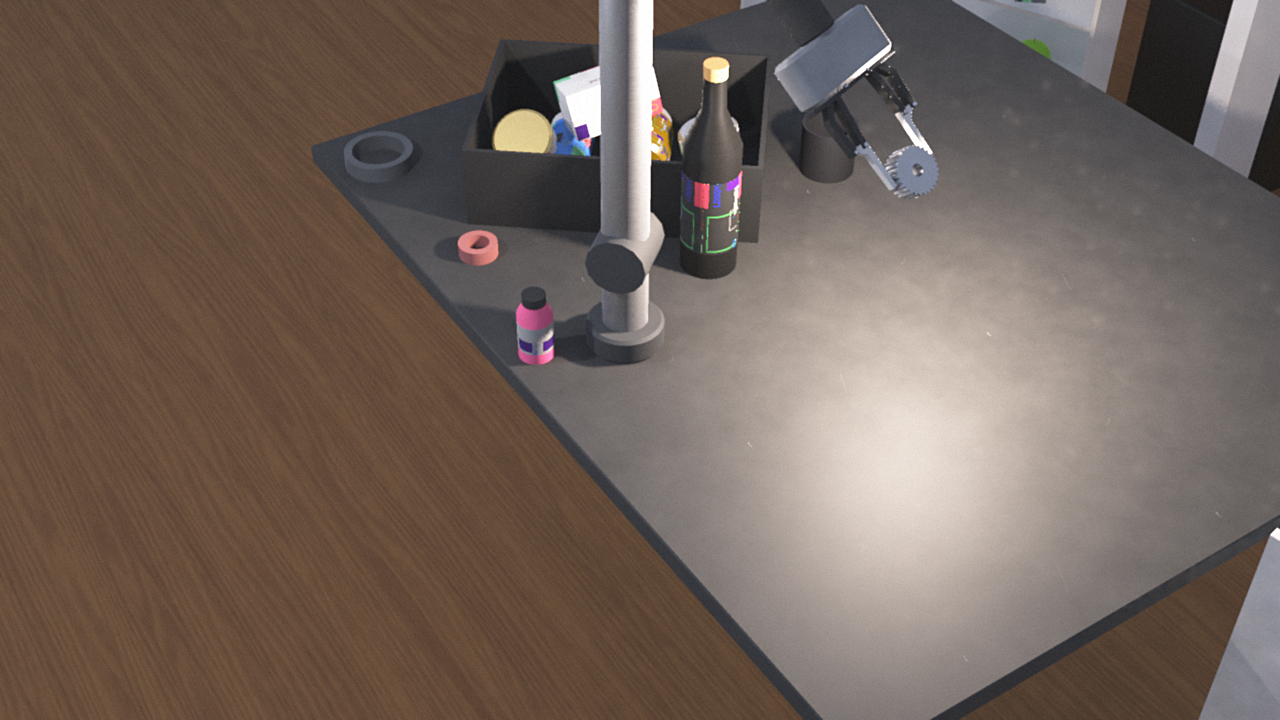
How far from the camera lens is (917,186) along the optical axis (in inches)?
66.35

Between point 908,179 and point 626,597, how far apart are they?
139.9 cm

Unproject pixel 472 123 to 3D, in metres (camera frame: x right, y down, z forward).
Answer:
(-0.228, -0.322, 2.133)

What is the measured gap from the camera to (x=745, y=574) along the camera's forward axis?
66.08 inches

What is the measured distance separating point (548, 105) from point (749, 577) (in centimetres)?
96.1

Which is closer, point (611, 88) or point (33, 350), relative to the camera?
point (611, 88)

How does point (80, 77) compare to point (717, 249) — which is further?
point (80, 77)

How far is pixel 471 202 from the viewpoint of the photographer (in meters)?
2.136

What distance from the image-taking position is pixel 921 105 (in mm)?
2401

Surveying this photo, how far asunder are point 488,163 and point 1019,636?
36.87 inches

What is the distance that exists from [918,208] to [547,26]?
2524 mm

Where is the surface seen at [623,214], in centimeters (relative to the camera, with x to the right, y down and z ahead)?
(-1.9, -16.8, 181.5)

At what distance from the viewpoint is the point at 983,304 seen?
79.97 inches

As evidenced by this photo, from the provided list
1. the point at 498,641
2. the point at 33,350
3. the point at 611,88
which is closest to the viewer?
the point at 611,88

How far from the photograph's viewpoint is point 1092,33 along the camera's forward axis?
10.663 ft

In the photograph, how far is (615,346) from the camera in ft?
6.299

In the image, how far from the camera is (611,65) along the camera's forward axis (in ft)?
5.551
